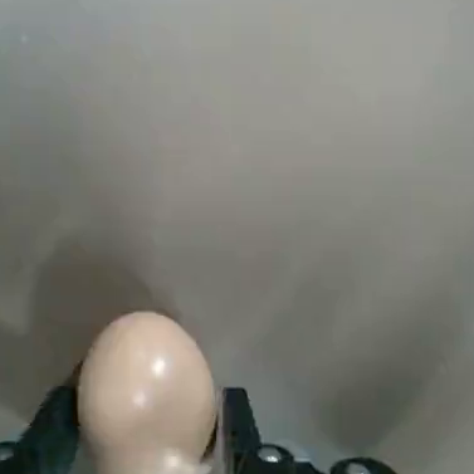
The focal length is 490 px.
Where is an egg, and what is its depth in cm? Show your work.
Pixel: (146, 389)
Edge pixels: (78, 411), (215, 411)
Apparent span = 215 − 78 = 137 px
Actual span ≈ 4.0 cm
Depth = focal length × actual span ÷ apparent span = 490 × 4.0 ÷ 137 = 14.3 cm
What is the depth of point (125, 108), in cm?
14.7
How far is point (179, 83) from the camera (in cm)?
15.3
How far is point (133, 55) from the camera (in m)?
0.147
